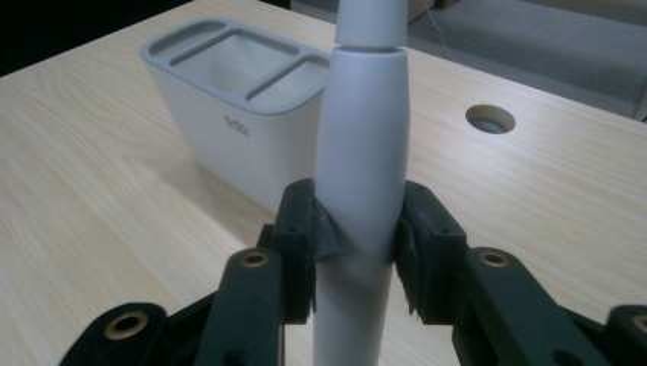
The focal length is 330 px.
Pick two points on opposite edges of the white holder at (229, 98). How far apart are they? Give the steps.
True size: about 12.7 cm
Edges: (207, 168), (254, 27)
Apparent size = sqrt((254 - 207)^2 + (168 - 27)^2) = 149 px
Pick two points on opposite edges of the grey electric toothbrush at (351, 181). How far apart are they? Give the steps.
True size: about 2.4 cm
Edges: (314, 179), (404, 186)
Apparent size = sqrt((404 - 314)^2 + (186 - 179)^2) = 90 px
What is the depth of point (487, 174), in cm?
30.5
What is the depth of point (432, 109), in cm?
36.9
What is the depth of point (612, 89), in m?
1.507
